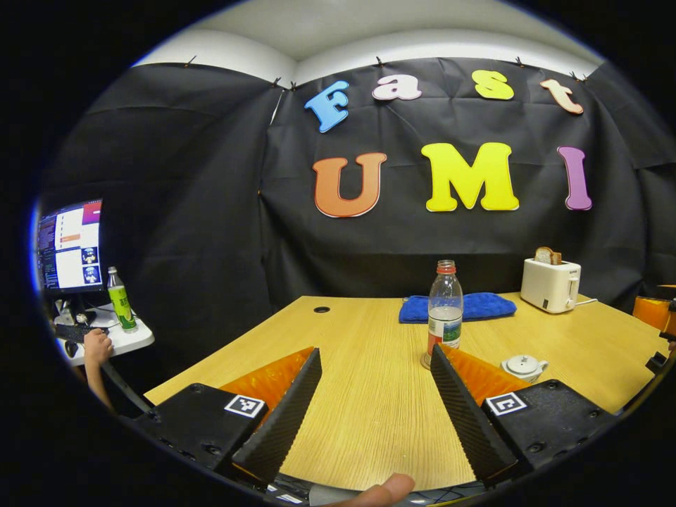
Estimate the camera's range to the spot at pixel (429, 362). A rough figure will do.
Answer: 33 cm
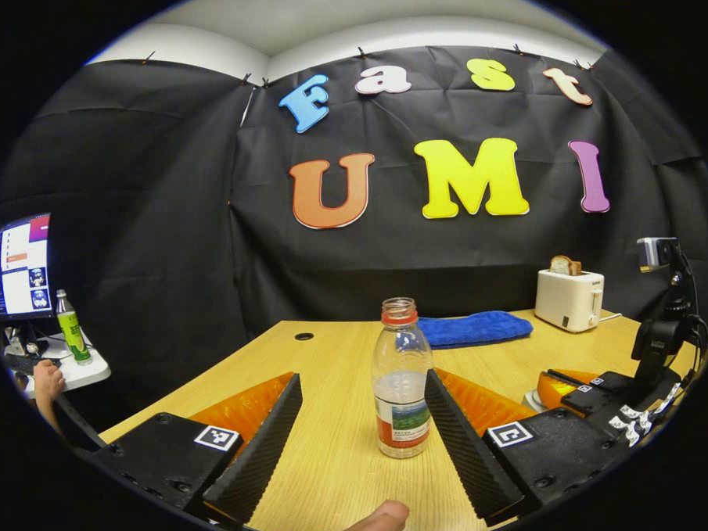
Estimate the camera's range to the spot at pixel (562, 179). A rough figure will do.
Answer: 55 cm
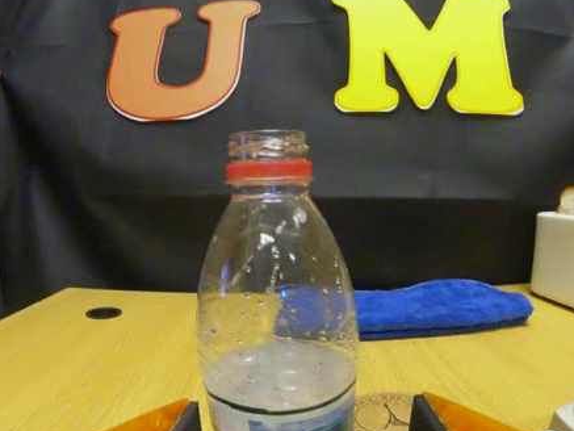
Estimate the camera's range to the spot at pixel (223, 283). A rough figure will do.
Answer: 13 cm
